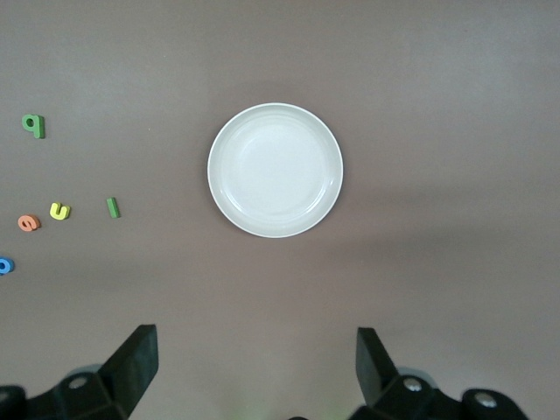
Prompt: Say the depth of the spot at (185, 120). I need it in cm.
Response: 49.8 cm

Prompt: depth check: the spot at (321, 36) vs the spot at (277, 299), which is farther
Response: the spot at (277, 299)

Prompt: Distance from the spot at (513, 221) to the spot at (277, 299)? I need it in cm.
Response: 41.0 cm

